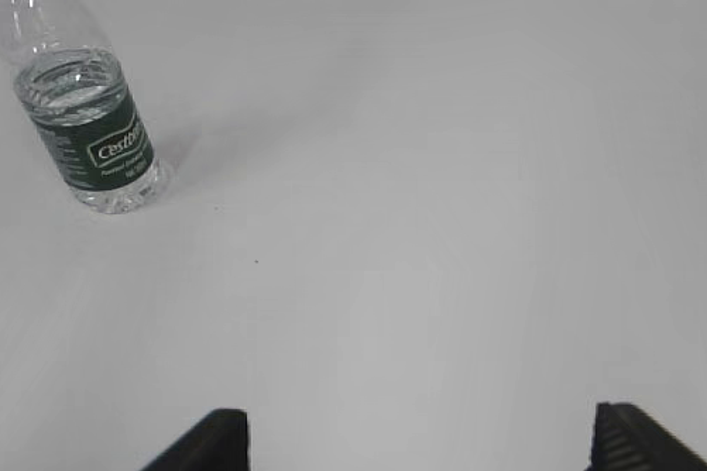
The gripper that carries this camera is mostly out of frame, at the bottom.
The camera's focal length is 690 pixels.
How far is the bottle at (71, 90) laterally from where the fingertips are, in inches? 7.6 inches left to line up with the bottle at (71, 90).
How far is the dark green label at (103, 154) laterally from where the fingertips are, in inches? 7.4 inches left to line up with the dark green label at (103, 154).
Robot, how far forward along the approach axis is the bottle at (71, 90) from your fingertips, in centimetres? Roughly 31.4 centimetres ahead of the tips.
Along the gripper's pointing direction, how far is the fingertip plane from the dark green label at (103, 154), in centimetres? I'd say 33.0 centimetres.
